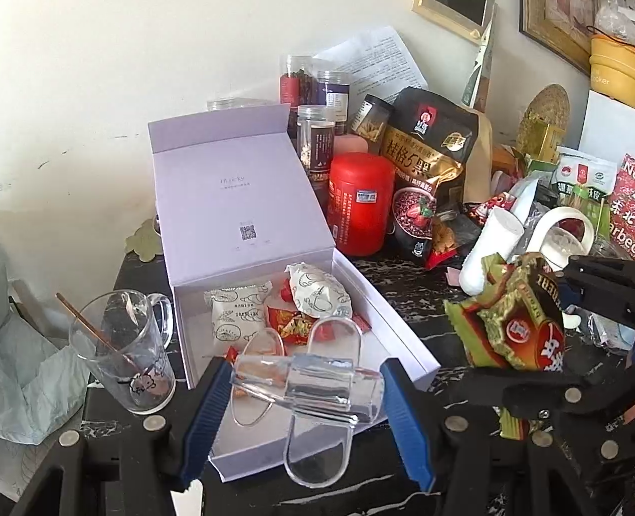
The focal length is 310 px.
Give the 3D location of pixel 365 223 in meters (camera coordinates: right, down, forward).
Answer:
(0.074, -0.052, 0.466)

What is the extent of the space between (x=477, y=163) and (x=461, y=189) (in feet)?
0.196

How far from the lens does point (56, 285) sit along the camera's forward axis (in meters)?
0.584

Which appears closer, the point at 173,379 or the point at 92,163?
the point at 173,379

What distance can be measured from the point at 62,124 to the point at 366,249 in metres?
0.647

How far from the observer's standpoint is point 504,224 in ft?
1.187

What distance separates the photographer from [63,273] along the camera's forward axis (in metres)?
0.576

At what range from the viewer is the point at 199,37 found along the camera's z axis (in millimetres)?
426

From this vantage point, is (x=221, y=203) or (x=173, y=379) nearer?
(x=173, y=379)

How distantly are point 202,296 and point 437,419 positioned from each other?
0.340 m

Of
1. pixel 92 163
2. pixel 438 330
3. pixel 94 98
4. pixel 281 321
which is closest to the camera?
pixel 281 321

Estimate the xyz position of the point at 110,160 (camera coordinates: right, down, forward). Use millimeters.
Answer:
(-412, -205, 495)

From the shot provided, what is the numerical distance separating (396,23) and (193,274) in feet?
2.020

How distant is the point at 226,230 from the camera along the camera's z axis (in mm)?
384

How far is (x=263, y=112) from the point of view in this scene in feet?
1.446

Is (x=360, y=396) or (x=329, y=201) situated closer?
(x=360, y=396)

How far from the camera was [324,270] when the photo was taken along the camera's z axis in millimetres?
432

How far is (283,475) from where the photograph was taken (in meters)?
0.223

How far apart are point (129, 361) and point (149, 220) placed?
45.0 cm

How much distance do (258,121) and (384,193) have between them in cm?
22.8

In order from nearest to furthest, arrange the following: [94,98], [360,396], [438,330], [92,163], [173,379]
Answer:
[360,396], [173,379], [438,330], [94,98], [92,163]

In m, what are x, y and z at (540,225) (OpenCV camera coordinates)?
(0.251, -0.041, 0.279)

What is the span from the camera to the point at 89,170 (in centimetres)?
48.7
